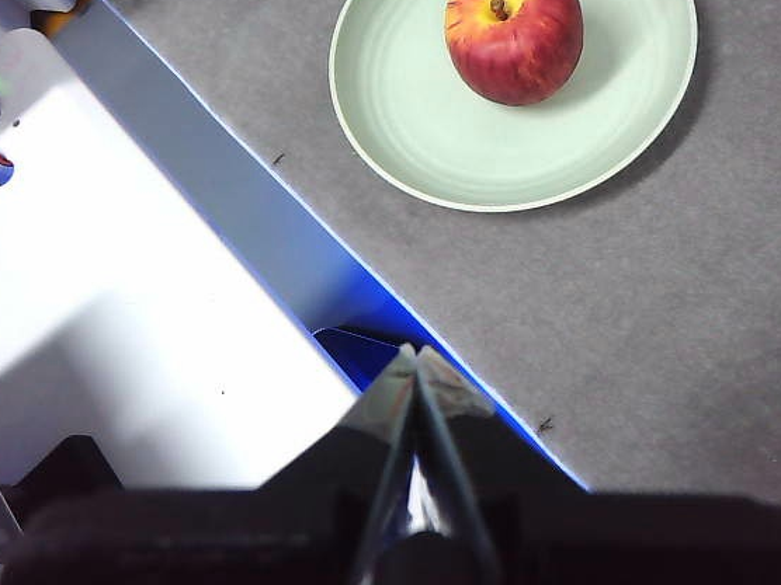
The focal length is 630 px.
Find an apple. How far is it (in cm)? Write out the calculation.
Location: (513, 31)
Endpoints: (445, 27), (582, 27)
Apparent size = 582 - 445 = 137 px
Physical size ≈ 6.7 cm
Distance from the camera = focal length * physical size / apparent size = 630 * 6.7 / 137 = 30.8 cm
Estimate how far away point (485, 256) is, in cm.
34.2
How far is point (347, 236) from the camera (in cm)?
36.4
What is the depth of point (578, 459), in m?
0.302
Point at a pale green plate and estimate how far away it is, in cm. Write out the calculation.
Location: (460, 150)
Endpoints: (330, 61), (693, 61)
Apparent size = 693 - 330 = 363 px
Physical size ≈ 20.1 cm
Distance from the camera = focal length * physical size / apparent size = 630 * 20.1 / 363 = 34.9 cm
